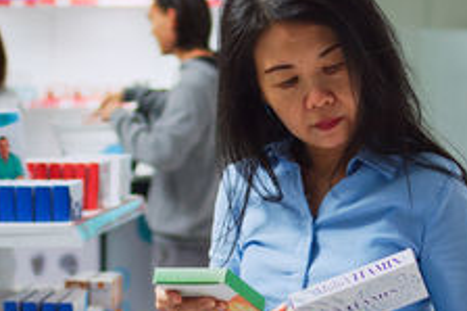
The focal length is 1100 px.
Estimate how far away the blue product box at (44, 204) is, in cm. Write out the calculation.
Edge pixels: (43, 183), (43, 221)
Real span ≈ 9.7 cm
Span in pixels = 221 - 183 = 38 px
Depth = focal length * real span / span in pixels = 1100 * 9.7 / 38 = 280.8 cm
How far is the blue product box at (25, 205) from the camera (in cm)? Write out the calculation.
Edge pixels: (24, 184), (25, 221)
Real span ≈ 9.6 cm
Span in pixels = sqrt((25 - 24)^2 + (221 - 184)^2) = 37 px
Depth = focal length * real span / span in pixels = 1100 * 9.6 / 37 = 285.4 cm
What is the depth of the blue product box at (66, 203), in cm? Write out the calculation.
Edge pixels: (68, 179), (68, 221)
Real span ≈ 10.6 cm
Span in pixels = 221 - 179 = 42 px
Depth = focal length * real span / span in pixels = 1100 * 10.6 / 42 = 277.6 cm
